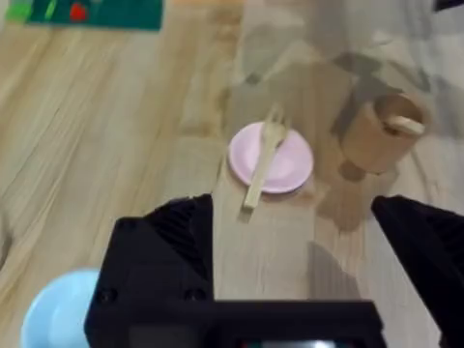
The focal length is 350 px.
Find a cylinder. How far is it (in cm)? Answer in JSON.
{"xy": [389, 125], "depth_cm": 32.0}
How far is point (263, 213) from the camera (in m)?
0.316
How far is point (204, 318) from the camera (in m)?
0.092
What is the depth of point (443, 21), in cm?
47.5
